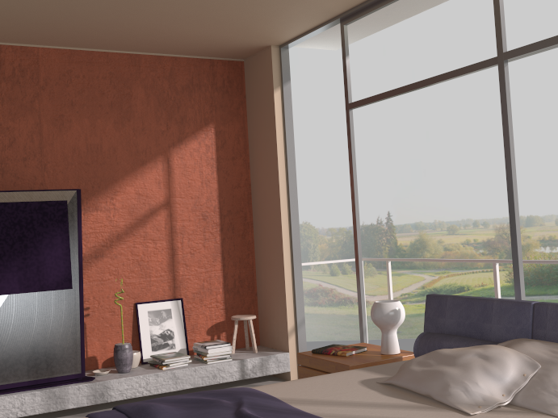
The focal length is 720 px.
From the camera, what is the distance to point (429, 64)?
23.1 m

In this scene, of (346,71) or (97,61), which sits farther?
(97,61)

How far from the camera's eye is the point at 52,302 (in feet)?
18.9

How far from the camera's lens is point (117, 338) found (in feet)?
21.2

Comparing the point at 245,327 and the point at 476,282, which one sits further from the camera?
the point at 476,282

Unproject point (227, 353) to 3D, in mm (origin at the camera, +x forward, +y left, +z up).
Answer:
(6406, 461, -1292)

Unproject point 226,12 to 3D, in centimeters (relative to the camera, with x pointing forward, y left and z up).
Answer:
(565, 42, 156)

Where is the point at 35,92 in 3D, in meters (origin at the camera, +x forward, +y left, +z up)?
(6.23, 2.13, 1.02)

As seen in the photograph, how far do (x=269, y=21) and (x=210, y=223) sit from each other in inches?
81.7

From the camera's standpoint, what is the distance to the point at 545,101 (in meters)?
22.5

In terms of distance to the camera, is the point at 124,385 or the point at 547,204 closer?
the point at 124,385

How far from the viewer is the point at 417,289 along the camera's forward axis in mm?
23075

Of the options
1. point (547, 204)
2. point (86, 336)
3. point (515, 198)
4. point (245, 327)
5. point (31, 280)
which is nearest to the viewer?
point (515, 198)

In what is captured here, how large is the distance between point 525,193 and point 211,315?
58.3 ft

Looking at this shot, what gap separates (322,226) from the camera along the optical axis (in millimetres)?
23653

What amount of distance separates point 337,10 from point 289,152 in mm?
1506

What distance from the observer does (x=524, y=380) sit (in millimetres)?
3252

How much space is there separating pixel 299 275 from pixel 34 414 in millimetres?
2584

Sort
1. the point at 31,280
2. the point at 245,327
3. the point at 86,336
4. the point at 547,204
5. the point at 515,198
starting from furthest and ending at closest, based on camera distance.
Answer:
the point at 547,204 → the point at 245,327 → the point at 86,336 → the point at 31,280 → the point at 515,198

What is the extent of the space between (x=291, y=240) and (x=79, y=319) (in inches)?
80.6

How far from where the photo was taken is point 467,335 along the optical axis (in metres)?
4.15

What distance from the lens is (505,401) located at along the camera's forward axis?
320cm

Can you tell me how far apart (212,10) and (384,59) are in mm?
18558
